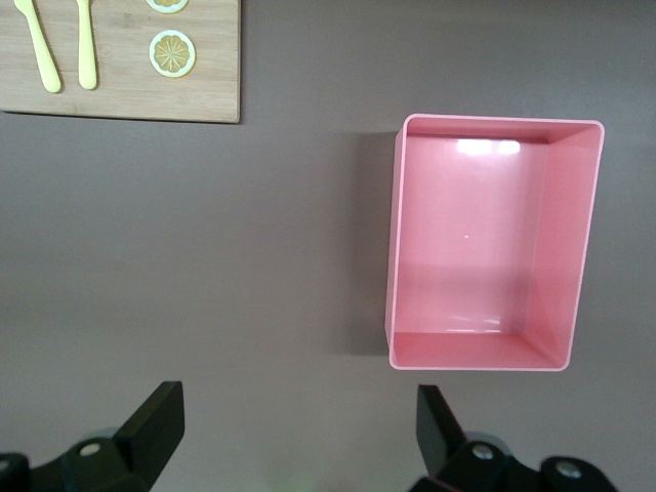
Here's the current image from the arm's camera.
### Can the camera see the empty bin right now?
yep

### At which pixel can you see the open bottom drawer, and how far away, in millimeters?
no open bottom drawer in view

